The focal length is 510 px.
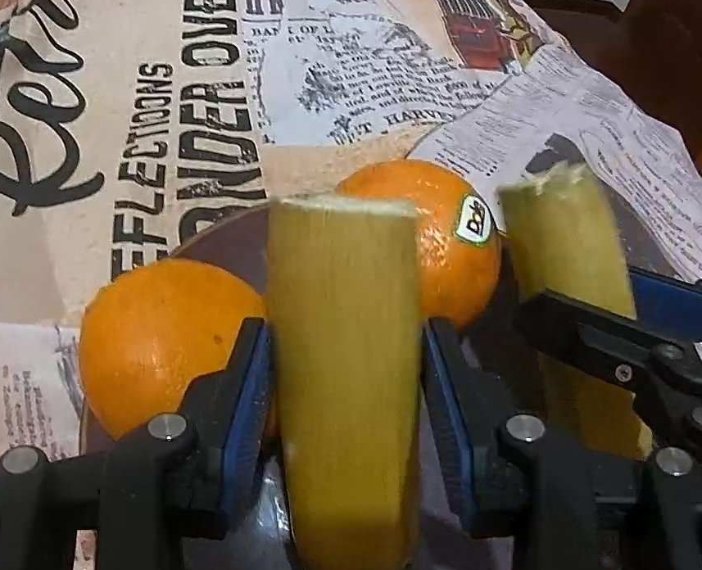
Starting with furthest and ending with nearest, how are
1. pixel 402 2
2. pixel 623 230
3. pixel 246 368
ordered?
pixel 402 2 > pixel 623 230 > pixel 246 368

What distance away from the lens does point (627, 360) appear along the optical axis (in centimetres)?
11.3

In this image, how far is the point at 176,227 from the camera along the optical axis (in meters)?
0.20

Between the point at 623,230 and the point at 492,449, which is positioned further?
the point at 623,230

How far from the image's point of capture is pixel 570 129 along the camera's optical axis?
0.941 feet

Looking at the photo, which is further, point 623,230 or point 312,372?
point 623,230

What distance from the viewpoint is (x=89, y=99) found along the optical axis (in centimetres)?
26.1

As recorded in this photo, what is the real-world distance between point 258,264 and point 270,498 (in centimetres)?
8.1

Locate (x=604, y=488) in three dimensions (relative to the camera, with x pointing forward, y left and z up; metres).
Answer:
(0.070, -0.040, -0.035)

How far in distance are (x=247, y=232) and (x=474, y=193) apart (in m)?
0.08

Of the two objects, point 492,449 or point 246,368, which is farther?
point 246,368

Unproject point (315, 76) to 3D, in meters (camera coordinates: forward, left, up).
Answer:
(0.308, 0.023, 0.135)

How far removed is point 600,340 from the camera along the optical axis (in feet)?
0.40

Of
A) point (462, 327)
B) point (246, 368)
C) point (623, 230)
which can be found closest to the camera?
point (246, 368)

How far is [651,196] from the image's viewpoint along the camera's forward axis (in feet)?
0.93

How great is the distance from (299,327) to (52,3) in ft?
1.09

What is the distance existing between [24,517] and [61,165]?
0.21m

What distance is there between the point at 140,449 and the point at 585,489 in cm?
6.8

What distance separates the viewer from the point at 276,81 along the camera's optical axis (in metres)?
0.30

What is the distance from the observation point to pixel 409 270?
117 mm

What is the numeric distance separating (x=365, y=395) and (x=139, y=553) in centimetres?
6.4

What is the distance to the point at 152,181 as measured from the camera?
21.5cm

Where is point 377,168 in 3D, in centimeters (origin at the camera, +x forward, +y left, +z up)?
(16.4, -0.9, 3.9)
